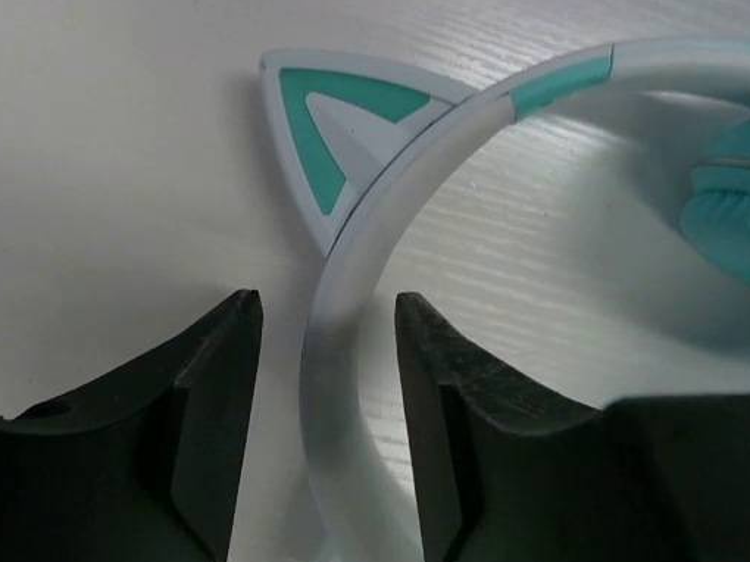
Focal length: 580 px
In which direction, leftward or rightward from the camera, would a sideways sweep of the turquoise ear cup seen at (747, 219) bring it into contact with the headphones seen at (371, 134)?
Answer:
leftward
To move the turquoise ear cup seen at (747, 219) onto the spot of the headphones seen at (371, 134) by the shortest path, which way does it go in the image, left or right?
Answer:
left
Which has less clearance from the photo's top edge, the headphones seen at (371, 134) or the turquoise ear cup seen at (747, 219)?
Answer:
the headphones
